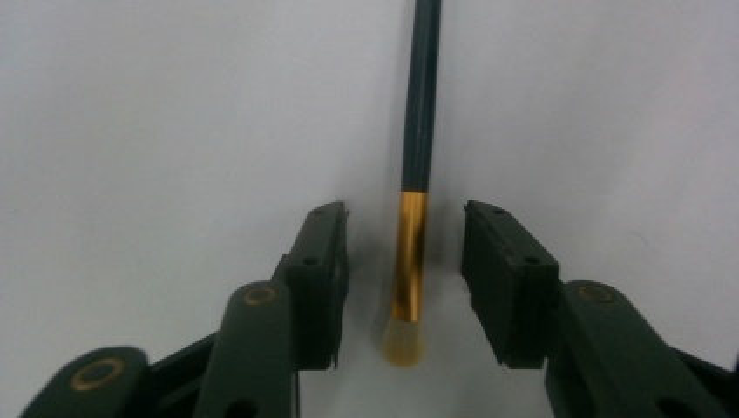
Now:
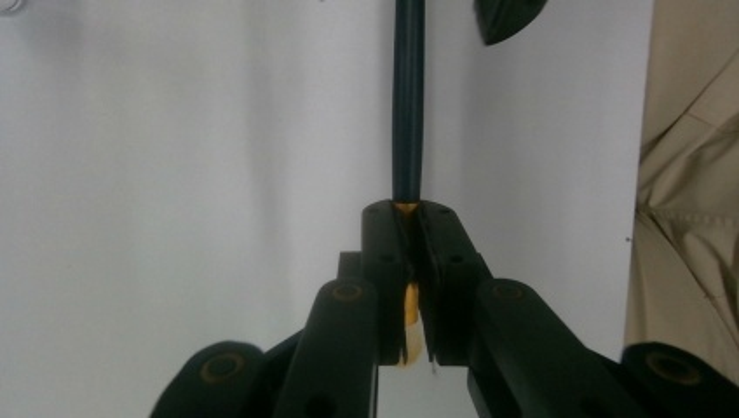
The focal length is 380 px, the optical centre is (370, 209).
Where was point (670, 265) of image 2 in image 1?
out of view
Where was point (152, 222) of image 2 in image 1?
out of view
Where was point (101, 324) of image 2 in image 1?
out of view
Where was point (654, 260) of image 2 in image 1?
out of view
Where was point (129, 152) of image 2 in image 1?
out of view
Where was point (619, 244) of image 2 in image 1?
out of view
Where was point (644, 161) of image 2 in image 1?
out of view
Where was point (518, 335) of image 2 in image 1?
on the gripper
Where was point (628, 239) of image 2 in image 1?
out of view
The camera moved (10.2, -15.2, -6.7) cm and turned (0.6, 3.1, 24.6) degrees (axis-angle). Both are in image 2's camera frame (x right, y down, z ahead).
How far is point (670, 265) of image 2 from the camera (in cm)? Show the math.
Match in image 1: out of view, so can't triangulate
Depth by eye: about 29.9 cm
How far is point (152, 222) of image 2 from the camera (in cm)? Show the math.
Match in image 1: out of view, so can't triangulate
Depth by eye: about 17.3 cm
